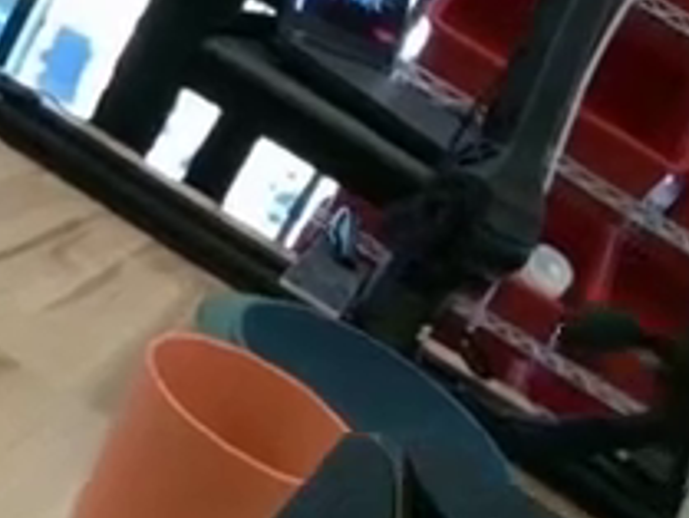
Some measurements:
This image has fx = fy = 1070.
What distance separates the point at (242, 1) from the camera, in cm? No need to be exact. 112 cm.
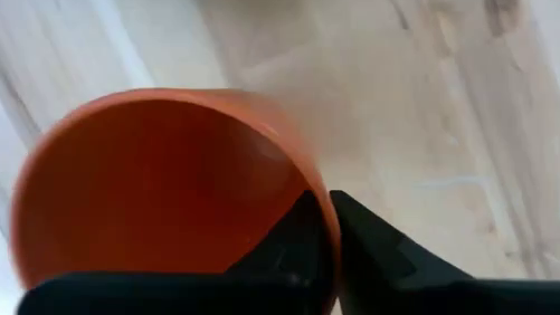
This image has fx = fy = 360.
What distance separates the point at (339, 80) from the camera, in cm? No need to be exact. 17 cm.
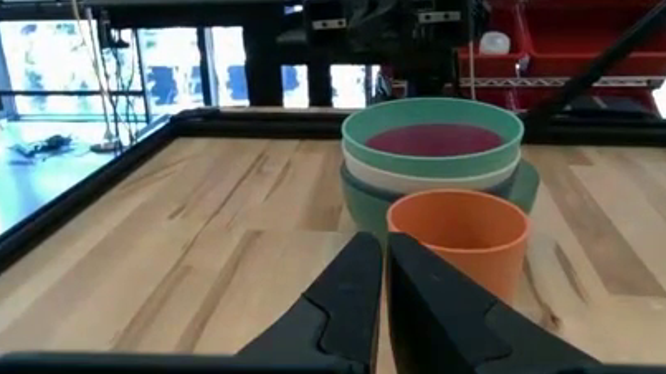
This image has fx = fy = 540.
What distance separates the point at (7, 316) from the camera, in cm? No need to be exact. 40 cm.
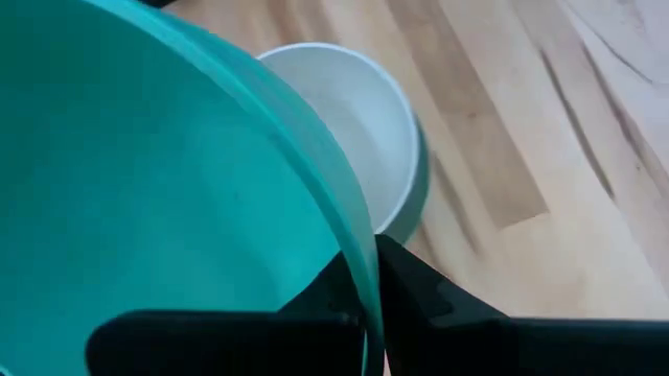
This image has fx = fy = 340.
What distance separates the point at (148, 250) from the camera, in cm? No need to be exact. 14 cm.
